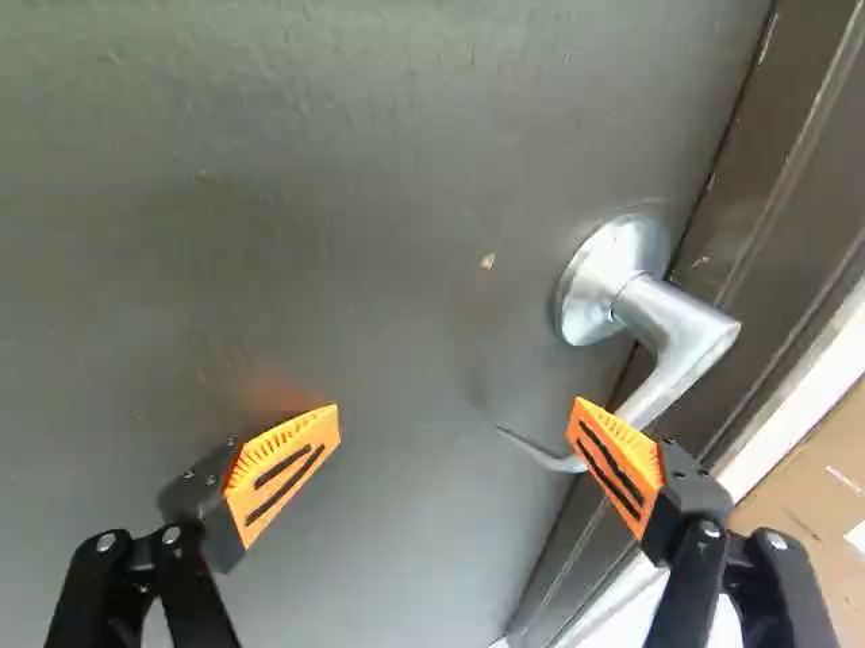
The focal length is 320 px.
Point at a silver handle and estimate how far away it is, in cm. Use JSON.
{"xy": [611, 290], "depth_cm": 18.7}
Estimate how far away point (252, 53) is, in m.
0.09
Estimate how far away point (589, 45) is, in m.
0.12
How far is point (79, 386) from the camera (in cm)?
10.8
